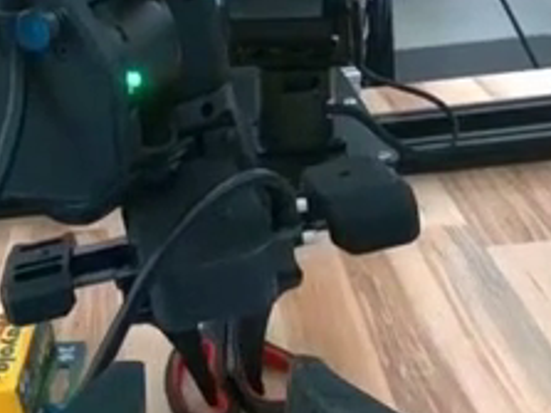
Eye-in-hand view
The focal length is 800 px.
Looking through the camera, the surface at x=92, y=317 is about 18.6 inches away.
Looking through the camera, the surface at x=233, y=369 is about 15.3 inches away.
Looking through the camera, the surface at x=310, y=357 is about 17.1 inches away.
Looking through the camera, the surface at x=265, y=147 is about 23.5 inches away.
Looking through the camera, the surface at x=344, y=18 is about 22.0 inches away.
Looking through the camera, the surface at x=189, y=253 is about 11.6 inches away.
